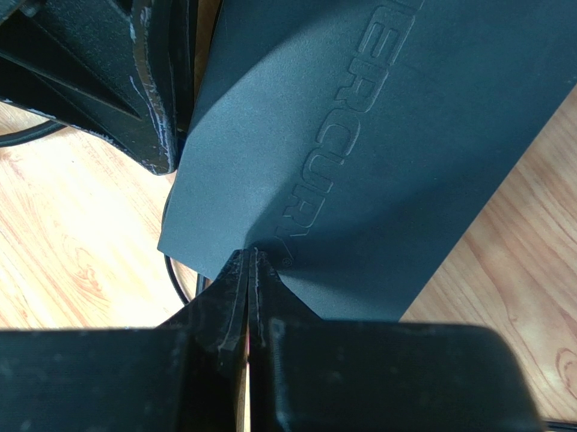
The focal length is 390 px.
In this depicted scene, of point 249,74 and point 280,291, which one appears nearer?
point 280,291

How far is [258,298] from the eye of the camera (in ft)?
0.31

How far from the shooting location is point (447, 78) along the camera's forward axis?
0.12m

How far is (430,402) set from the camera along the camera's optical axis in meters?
0.03

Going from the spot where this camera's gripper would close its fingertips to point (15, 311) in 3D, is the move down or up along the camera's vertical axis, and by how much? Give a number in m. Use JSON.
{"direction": "down", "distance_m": 0.056}

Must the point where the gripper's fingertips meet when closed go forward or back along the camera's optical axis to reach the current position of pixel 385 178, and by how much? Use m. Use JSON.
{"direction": "back", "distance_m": 0.020}

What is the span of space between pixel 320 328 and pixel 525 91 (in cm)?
11.0

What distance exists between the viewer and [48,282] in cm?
24.6

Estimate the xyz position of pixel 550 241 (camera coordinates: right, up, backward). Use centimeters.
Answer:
(9.1, -0.9, -14.4)

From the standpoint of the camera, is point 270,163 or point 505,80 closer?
point 505,80

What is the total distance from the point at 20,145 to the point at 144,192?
0.294ft

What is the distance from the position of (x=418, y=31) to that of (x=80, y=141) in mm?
169

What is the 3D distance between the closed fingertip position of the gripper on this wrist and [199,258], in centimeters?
2.4

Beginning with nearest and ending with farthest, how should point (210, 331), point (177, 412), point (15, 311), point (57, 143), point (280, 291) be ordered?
point (177, 412) → point (210, 331) → point (280, 291) → point (57, 143) → point (15, 311)

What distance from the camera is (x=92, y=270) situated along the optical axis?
0.23 m

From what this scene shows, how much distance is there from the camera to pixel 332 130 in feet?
0.42

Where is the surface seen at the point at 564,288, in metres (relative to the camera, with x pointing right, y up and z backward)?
(0.098, -0.026, -0.148)

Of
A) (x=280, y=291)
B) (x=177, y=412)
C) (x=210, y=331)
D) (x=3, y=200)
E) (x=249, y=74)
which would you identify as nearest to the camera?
(x=177, y=412)

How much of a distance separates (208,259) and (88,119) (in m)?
0.07

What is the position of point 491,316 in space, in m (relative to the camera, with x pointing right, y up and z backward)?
(0.079, -0.040, -0.160)

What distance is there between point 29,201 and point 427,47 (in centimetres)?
23.2

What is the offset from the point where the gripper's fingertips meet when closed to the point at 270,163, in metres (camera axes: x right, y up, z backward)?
(0.010, 0.035, 0.012)

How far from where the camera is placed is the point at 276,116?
5.15 inches

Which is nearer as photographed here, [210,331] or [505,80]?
[210,331]

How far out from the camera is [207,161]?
144 mm

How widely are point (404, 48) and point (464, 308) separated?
0.342 ft

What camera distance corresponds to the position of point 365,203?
13.3 centimetres
